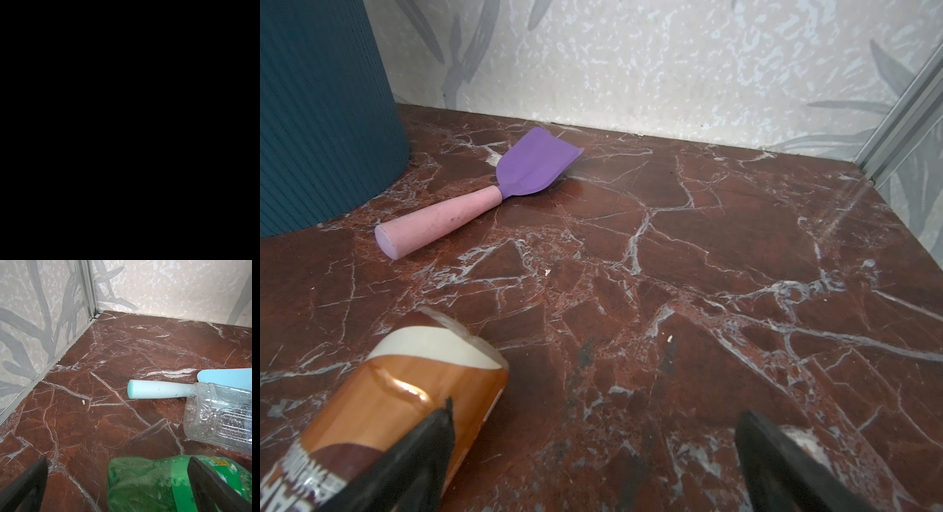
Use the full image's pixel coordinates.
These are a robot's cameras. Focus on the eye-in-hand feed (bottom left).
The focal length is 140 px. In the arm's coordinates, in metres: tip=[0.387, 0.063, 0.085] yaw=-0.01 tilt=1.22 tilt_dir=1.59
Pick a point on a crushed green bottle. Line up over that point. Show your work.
Crushed green bottle: pixel (145, 482)
Where the gripper would land: (118, 474)
Offset right in the picture ≈ 0.020 m
Offset up in the picture ≈ -0.006 m
Picture right, in the arm's axes = (cos(yaw), sin(yaw)) = (cos(-0.01), sin(-0.01)) = (1.000, -0.010)
Picture up, in the arm's axes = (-sin(yaw), cos(yaw)) = (0.010, 1.000)
Move = offset right * picture right + offset up * picture up = 0.020 * (1.000, -0.010) + (-0.006) * (0.010, 1.000) = (0.020, -0.006) m
New position = tip + move = (0.387, 0.063) + (0.020, -0.006) = (0.407, 0.057) m
Length of the move = sqrt(0.020^2 + (-0.006)^2) = 0.021 m
Lined up before the move (within 0.02 m)? 0.021 >= 0.02, so no
